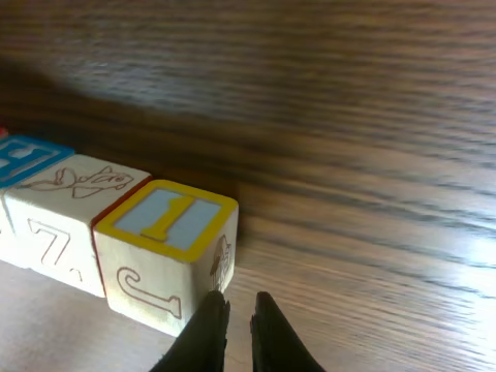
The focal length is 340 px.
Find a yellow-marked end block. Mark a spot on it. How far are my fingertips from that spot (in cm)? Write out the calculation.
Where the fingertips would meet: pixel (236, 308), depth ~ 9.5 cm
Yellow-marked end block: pixel (167, 233), depth ~ 8.8 cm
Ahead = object depth - fingertip depth = 8.8 - 9.5 = -0.7 cm
Right of the fingertips ~ -1.8 cm
Down from the fingertips ~ -2.2 cm
Straight-line distance = sqrt(ahead**2 + right**2 + down**2) = sqrt((-0.7)**2 + (-1.8)**2 + (-2.2)**2) = 2.9 cm
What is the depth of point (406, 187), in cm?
8.4
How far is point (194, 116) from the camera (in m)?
0.096
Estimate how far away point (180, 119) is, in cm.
9.9
